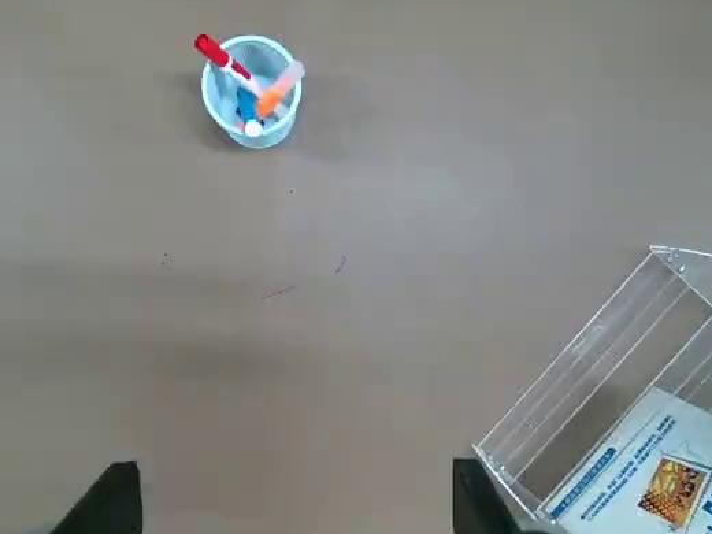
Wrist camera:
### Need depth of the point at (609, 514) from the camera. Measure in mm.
about 495 millimetres

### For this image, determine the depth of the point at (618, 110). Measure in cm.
about 61.6 centimetres

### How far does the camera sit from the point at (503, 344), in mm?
about 621 millimetres

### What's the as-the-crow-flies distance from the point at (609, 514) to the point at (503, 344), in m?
about 0.199 metres

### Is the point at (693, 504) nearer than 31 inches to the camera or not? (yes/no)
yes

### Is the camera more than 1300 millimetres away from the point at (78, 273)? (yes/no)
no

